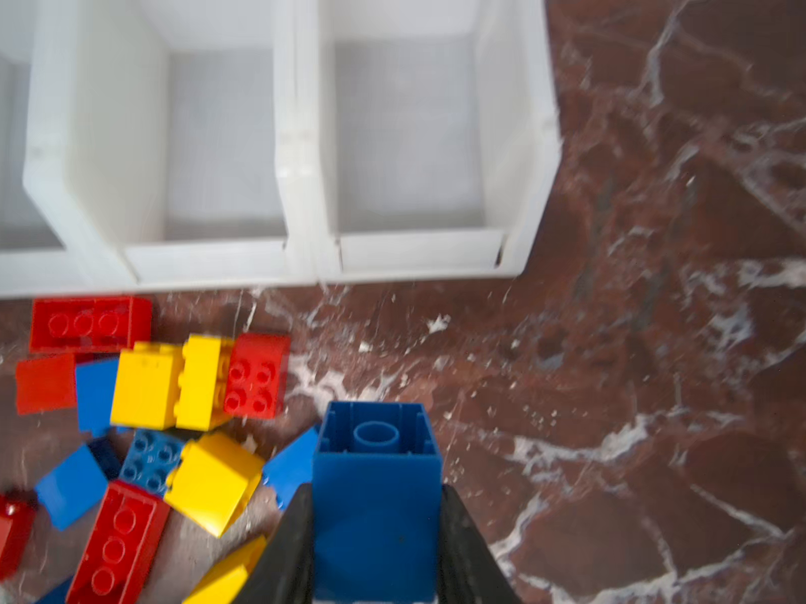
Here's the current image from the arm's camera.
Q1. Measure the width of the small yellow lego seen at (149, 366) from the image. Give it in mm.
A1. 36 millimetres

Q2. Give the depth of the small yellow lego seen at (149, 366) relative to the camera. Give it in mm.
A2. 199 millimetres

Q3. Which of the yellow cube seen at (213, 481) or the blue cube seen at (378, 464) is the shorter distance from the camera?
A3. the blue cube

